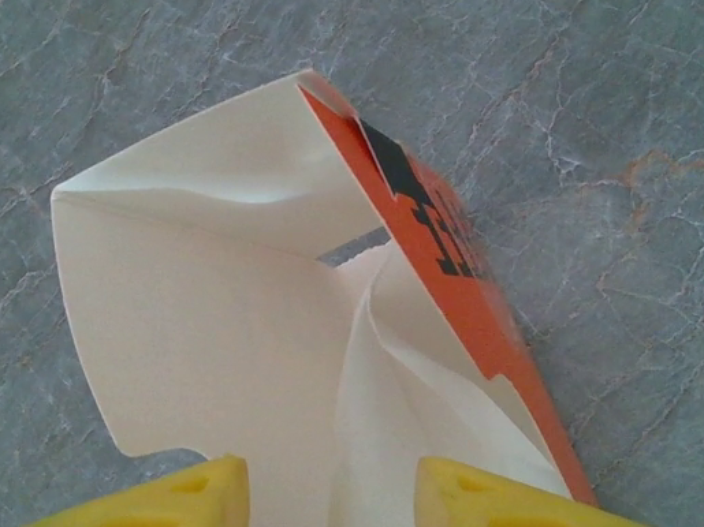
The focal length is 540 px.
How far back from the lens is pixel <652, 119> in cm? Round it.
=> 19
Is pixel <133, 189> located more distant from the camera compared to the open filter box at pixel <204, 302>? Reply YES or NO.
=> NO
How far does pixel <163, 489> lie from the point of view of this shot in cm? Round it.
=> 8
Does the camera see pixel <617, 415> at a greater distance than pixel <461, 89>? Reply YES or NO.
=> NO
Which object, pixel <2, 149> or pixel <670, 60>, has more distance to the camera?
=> pixel <2, 149>
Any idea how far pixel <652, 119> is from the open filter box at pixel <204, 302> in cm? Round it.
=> 16
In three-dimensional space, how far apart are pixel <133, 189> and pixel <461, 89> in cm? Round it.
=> 14
